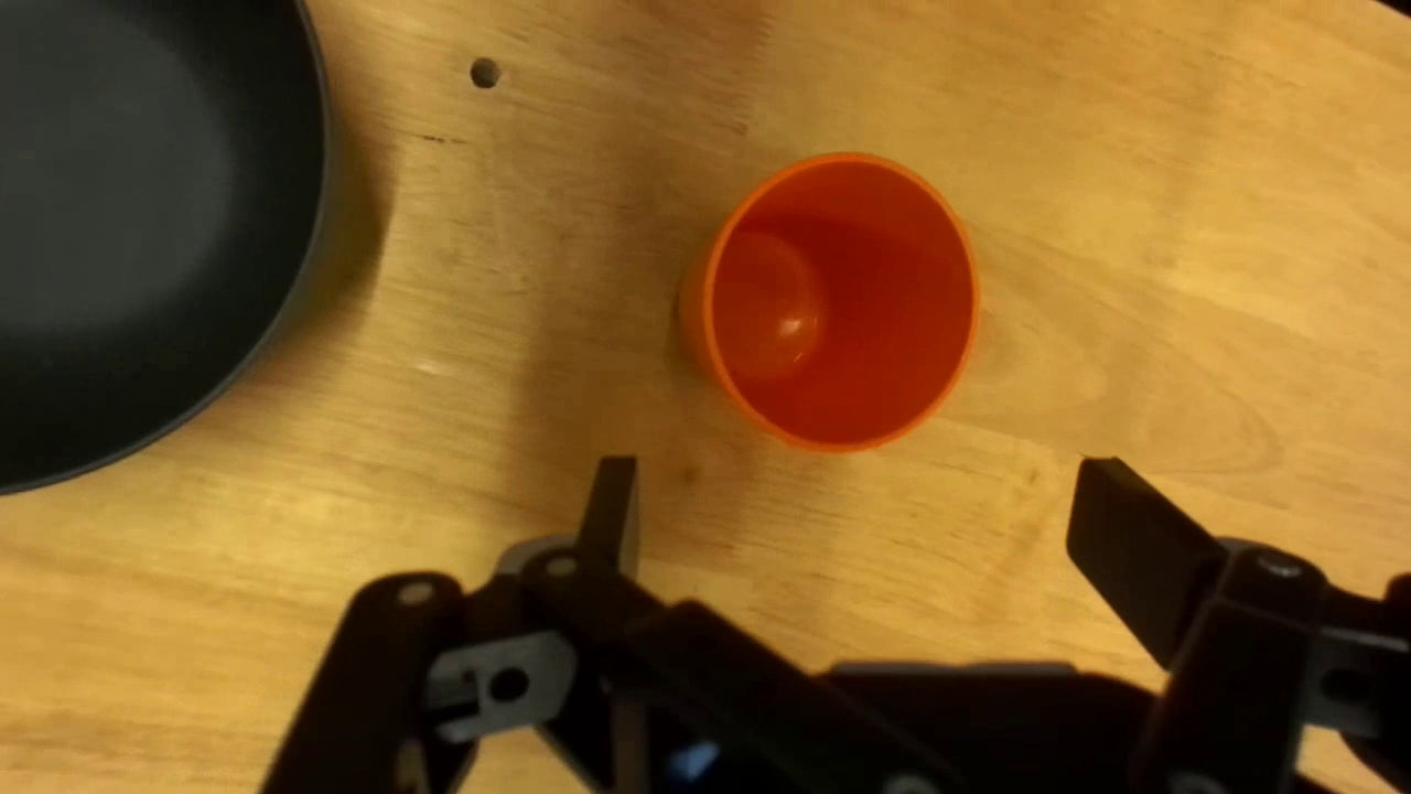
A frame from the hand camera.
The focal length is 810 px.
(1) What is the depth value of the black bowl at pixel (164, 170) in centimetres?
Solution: About 24.7 cm
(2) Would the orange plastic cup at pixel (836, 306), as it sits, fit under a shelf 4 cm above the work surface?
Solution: No
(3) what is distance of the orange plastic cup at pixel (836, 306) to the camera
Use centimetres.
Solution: About 29.3 cm
